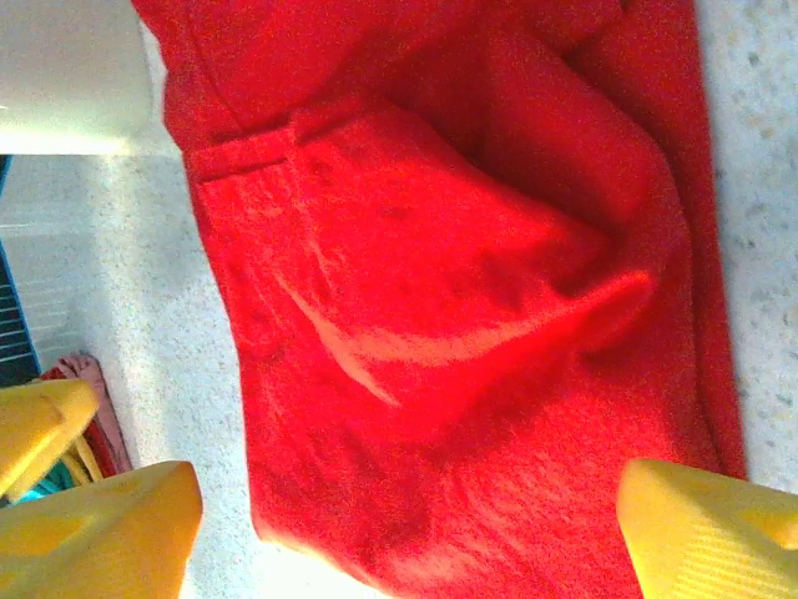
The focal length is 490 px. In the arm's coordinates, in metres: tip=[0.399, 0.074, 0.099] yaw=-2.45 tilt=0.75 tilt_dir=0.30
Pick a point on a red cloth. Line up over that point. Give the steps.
Red cloth: at (453, 194)
Spot straight below the gripper: (568, 380)
Offset right in the image ≈ -0.037 m
Offset up in the image ≈ 0.057 m
Image right, in the arm's axes = (cos(yaw), sin(yaw)) = (cos(-2.45), sin(-2.45)) = (-0.770, -0.638)
Image up, in the arm's axes = (-sin(yaw), cos(yaw)) = (0.638, -0.770)
Move = offset right * image right + offset up * image up = -0.037 * (-0.770, -0.638) + 0.057 * (0.638, -0.770) = (0.065, -0.020) m
New position = tip + move = (0.399, 0.074) + (0.065, -0.020) = (0.464, 0.054) m
Distance to move = sqrt(0.065^2 + (-0.020)^2) = 0.068 m
Lined up before the move (within 0.02 m)? 0.068 >= 0.02, so no
